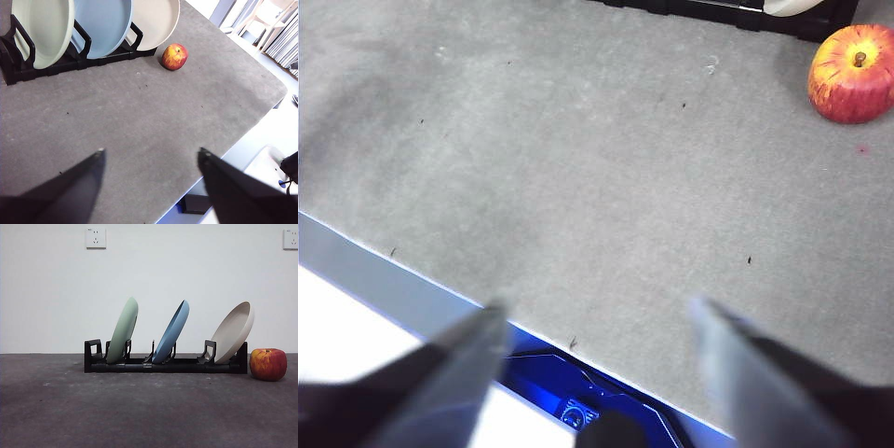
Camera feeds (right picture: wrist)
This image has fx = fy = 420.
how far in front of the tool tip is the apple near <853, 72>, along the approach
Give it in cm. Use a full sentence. Depth-wise, along the approach, the apple near <853, 72> lies in front of the fingers by 23.7 cm.
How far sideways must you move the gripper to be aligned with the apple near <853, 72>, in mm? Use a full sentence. To be in line with the apple near <853, 72>, the fingertips should slide 198 mm to the right.
